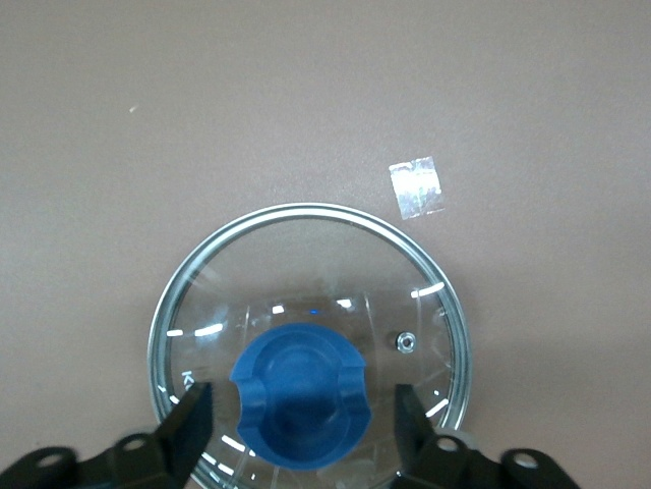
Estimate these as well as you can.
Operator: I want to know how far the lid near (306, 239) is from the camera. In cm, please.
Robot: Estimated at 20.5 centimeters.
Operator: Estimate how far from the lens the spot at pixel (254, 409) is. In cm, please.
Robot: 15.0 centimeters.
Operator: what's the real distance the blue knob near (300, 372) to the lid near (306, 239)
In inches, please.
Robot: Approximately 2.9 inches.
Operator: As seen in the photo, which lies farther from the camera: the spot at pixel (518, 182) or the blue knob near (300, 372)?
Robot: The spot at pixel (518, 182) is the more distant one.
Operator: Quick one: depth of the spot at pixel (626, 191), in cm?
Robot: Its depth is about 20.4 centimeters.
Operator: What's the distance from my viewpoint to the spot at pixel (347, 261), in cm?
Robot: I'd say 20.5 centimeters.
